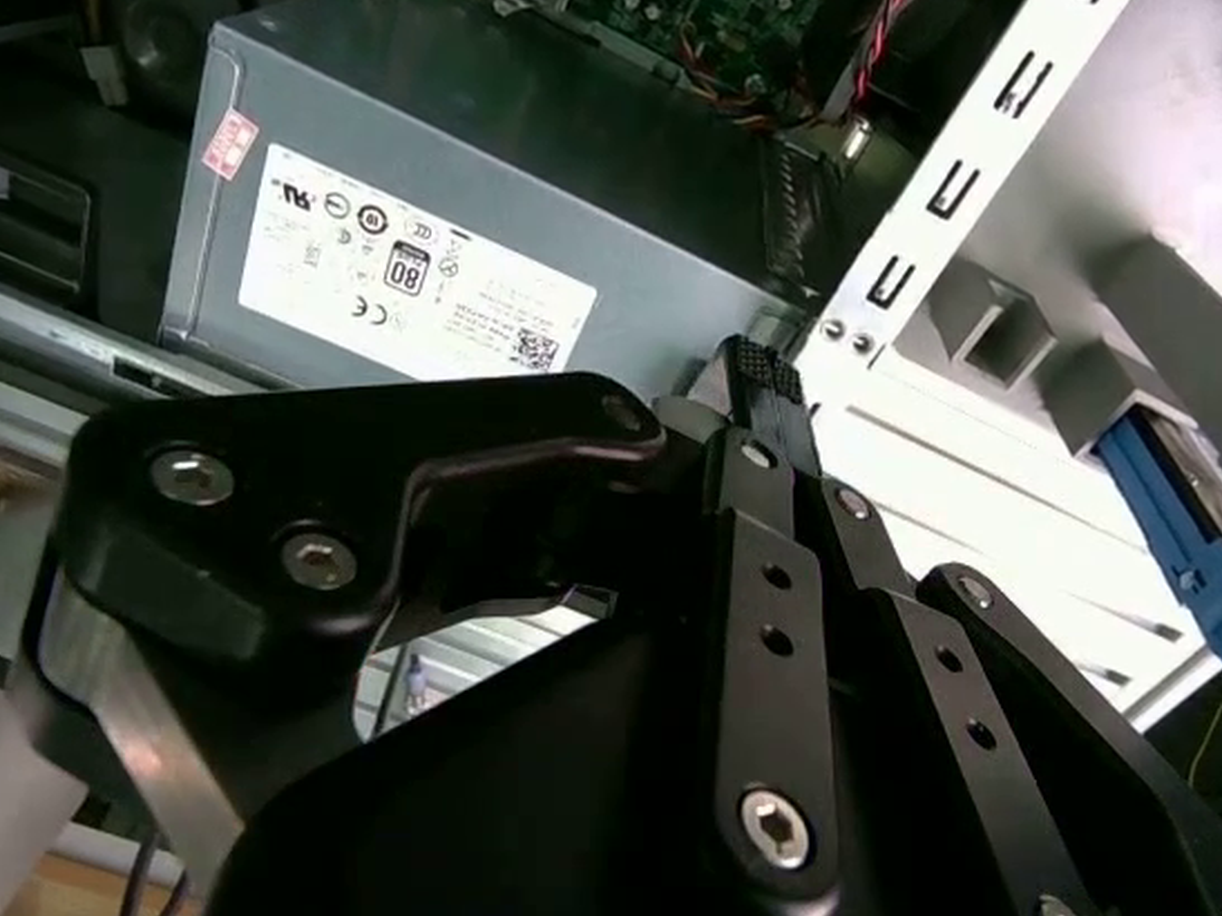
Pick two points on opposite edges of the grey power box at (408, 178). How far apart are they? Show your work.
True span ≈ 14.8 cm
Edges: (188, 173), (759, 187)
Span in pixels = √((759 − 188)² + (187 − 173)²) = 571 px
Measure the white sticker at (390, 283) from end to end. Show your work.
True span ≈ 7.8 cm
Edges: (253, 221), (566, 364)
Span in pixels = √((566 − 253)² + (364 − 221)²) = 344 px
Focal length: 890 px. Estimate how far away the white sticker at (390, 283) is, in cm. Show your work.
Distance = focal length × true span ÷ span in pixels = 890 × 7.8 ÷ 344 = 20.2 cm
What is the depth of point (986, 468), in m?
0.416
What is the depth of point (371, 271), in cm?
20.5
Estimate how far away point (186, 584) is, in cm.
6.7
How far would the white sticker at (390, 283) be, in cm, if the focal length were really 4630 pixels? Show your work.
Distance = focal length × true span ÷ span in pixels = 4630 × 7.8 ÷ 344 = 105.0 cm
